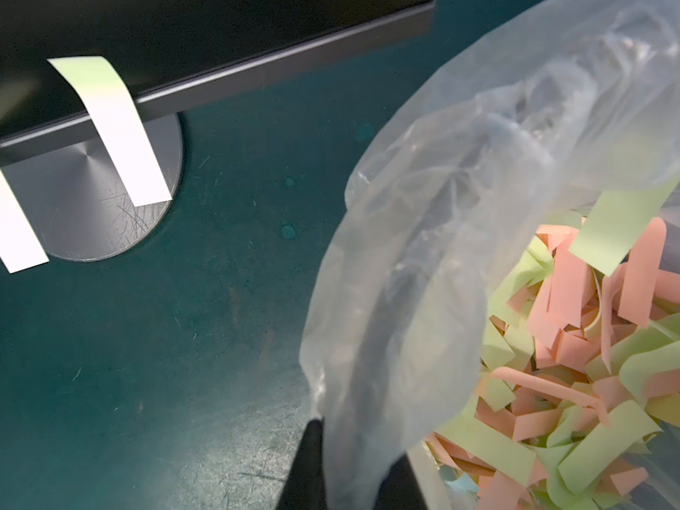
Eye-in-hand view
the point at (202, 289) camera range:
0.37 meters.
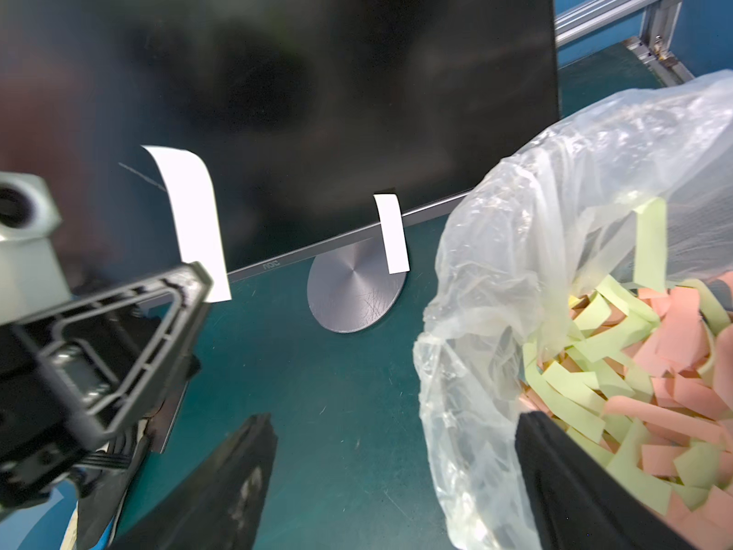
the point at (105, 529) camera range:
0.58 meters.
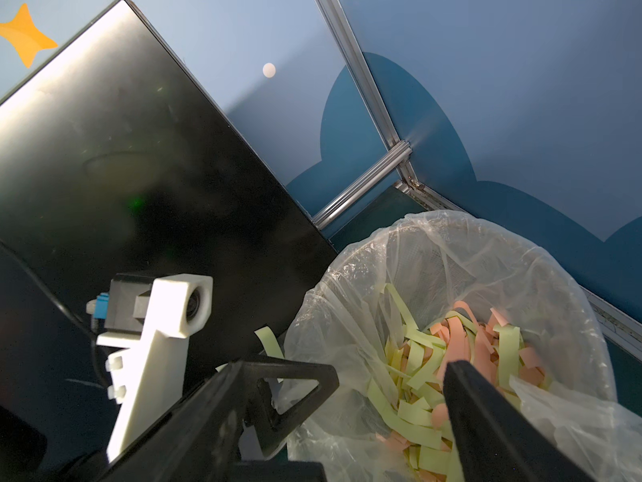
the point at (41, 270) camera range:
0.29 meters.
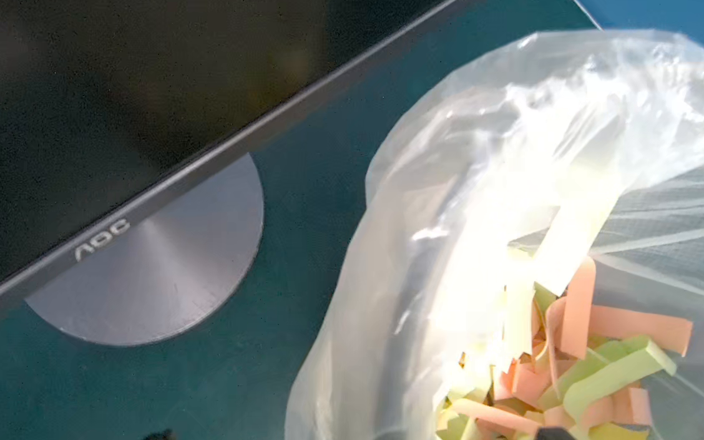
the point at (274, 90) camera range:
0.16 meters.
